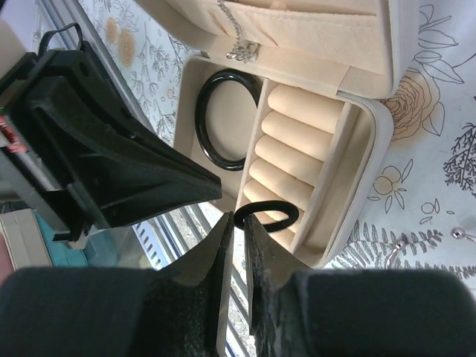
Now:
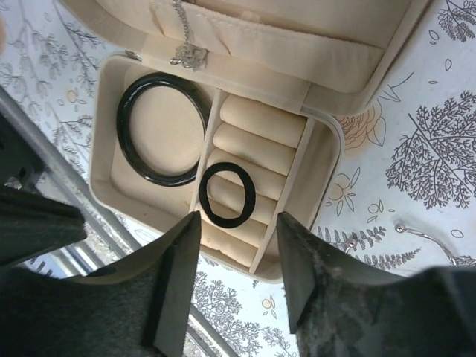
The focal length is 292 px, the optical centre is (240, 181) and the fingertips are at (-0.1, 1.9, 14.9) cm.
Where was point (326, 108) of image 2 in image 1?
[361, 91]
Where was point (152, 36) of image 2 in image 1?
[219, 37]
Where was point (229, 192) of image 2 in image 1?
[273, 176]
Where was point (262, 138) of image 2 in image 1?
[303, 124]
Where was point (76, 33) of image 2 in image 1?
[176, 42]
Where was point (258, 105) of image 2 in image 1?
[300, 92]
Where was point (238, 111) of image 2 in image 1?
[283, 98]
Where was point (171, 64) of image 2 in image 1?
[228, 58]
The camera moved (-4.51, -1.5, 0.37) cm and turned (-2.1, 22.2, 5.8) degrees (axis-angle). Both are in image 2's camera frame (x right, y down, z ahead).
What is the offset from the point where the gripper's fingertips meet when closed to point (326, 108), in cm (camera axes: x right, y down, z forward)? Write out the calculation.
Match in image 1: (361, 91)
Lens distortion: small
Without the rotation = (361, 91) rotated by (2.1, -22.2, -5.8) degrees = (233, 80)
Shift in x = 233 - 326 = -93 px
Pixels from centre = 233 - 240 = -7 px
Depth = (focal length × move right - pixels from centre × move ahead) / shift = (292 × (-4.51) - (-7) × 0.37) / (-93) = (-1316.92 - (-2.59)) / (-93) = -1314.33 / (-93) = 14.1 cm
Right of the camera = (x - centre x) × depth / focal length = (326 - 240) × 14.1 / 292 = 4.2 cm
Down from the camera = (y - centre y) × depth / focal length = (108 - 181) × 14.1 / 292 = -3.5 cm
From the fingertips = (right, down, depth) - fingertips = (4.2, -3.5, 14.1) - (-0.1, 1.9, 14.9) = (4.3, -5.4, -0.8) cm
If I closed now, would that point be between the fingertips? no
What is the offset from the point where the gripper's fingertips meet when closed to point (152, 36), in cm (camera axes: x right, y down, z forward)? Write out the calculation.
Match in image 1: (219, 37)
Lens distortion: small
Without the rotation = (219, 37) rotated by (2.1, -22.2, -5.8) degrees = (76, 14)
Shift in x = 76 - 152 = -76 px
Pixels from centre = 76 - 240 = -164 px
Depth = (focal length × move right - pixels from centre × move ahead) / shift = (292 × (-4.51) - (-164) × 0.37) / (-76) = (-1316.92 - (-60.68)) / (-76) = -1256.24 / (-76) = 16.5 cm
Right of the camera = (x - centre x) × depth / focal length = (152 - 240) × 16.5 / 292 = -5.0 cm
Down from the camera = (y - centre y) × depth / focal length = (36 - 181) × 16.5 / 292 = -8.2 cm
From the fingertips = (right, down, depth) - fingertips = (-5.0, -8.2, 16.5) - (-0.1, 1.9, 14.9) = (-4.9, -10.1, 1.6) cm
If I closed now, would that point be between the fingertips? no
